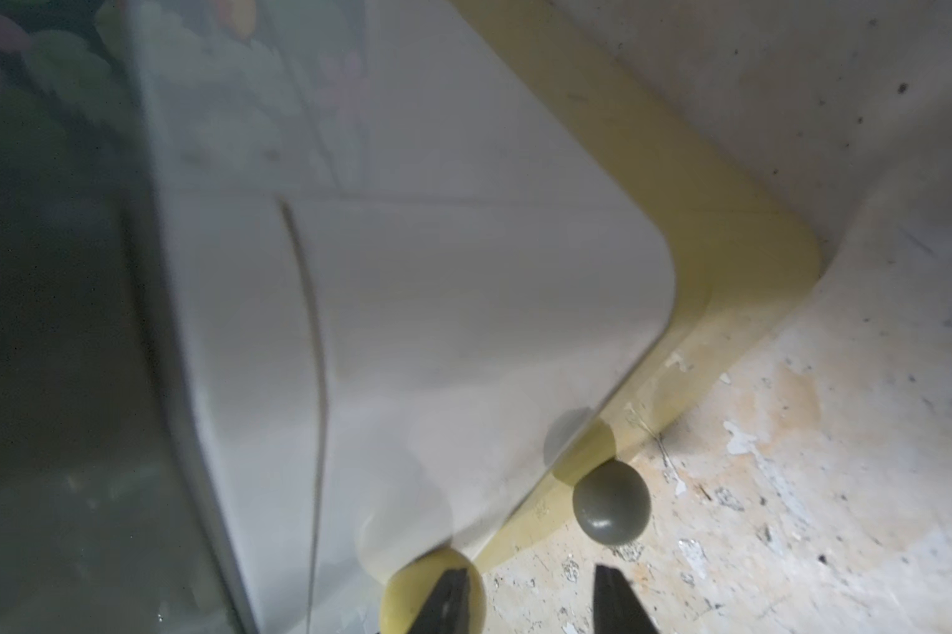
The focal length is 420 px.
the dark round knob at 613,491 forward distance from tips along the approach axis: 4.9 centimeters
left/right shift for the dark round knob at 613,491: 3.3 centimeters right
